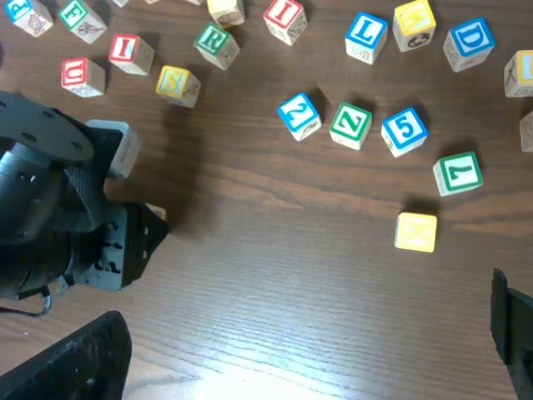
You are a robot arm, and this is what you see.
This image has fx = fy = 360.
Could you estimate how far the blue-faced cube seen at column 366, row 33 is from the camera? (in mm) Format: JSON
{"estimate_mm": 334}
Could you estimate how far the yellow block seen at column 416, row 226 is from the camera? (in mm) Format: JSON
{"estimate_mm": 306}
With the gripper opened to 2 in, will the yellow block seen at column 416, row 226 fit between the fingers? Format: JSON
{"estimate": true}
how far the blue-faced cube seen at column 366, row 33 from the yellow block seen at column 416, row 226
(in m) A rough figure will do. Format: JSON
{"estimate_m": 0.18}
